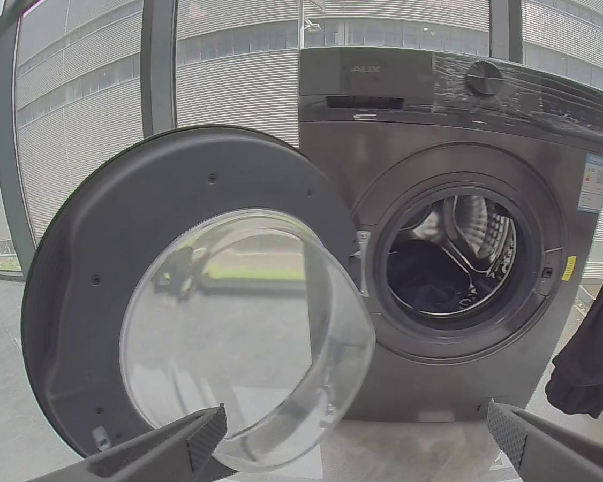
Pixel x=421, y=62 is further than pixel x=136, y=197 by how much?
A. 34.1 centimetres
B. 7.5 centimetres
C. 3.5 centimetres
D. 16.0 centimetres
D
At what distance from the camera does pixel x=417, y=192 appear?
A. 80.9 centimetres
B. 43.8 centimetres
C. 149.5 centimetres
B
Estimate the camera's range to pixel x=386, y=127.
A. 21.3 centimetres
B. 40.9 centimetres
C. 78.6 centimetres
B
Range to pixel x=117, y=189?
A. 4.8 centimetres
B. 9.7 centimetres
C. 19.4 centimetres
C
Looking at this photo, what's the depth of pixel x=408, y=74?
A. 37.3 centimetres
B. 60.4 centimetres
A
Depth of pixel x=232, y=213 from the viewer?
A. 15.6 centimetres
B. 8.9 centimetres
C. 5.1 centimetres
D. 27.4 centimetres
D
What's the as-the-crow-flies distance from pixel x=386, y=127 to pixel x=136, y=197?
A. 35.9 centimetres
B. 21.8 centimetres
A
